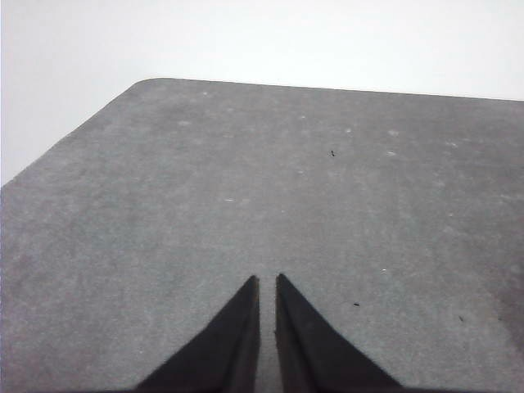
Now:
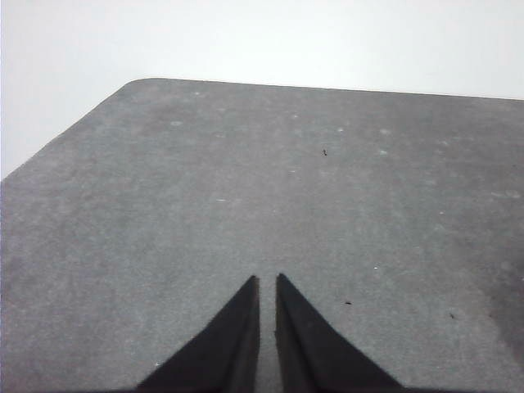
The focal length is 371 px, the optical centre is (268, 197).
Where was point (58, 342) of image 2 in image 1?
[68, 340]
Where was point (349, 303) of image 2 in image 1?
[357, 304]
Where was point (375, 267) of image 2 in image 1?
[383, 268]
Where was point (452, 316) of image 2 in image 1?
[461, 319]
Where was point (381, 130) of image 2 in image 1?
[389, 131]
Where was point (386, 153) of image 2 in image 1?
[394, 154]
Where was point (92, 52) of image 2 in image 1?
[101, 52]
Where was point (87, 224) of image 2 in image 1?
[96, 223]
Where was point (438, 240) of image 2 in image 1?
[447, 242]
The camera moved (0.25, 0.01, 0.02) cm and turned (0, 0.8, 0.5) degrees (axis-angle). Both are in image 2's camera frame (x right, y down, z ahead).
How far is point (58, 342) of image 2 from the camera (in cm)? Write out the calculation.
Same point in image 1: (68, 340)
Lens distortion: small
Corrected for the turn = (68, 340) rotated by (0, -0.8, -0.5) degrees = (63, 343)
Shift in x = 63 - 58 = 5 px, too small to triangulate
Depth by eye ≈ 23.3 cm
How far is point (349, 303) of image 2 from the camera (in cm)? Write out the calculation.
Same point in image 1: (357, 304)
Lens distortion: small
Corrected for the turn = (357, 304) rotated by (0, -0.8, -0.5) degrees = (352, 303)
Shift in x = 352 - 349 = 3 px, too small to triangulate
Depth by eye ≈ 27.0 cm
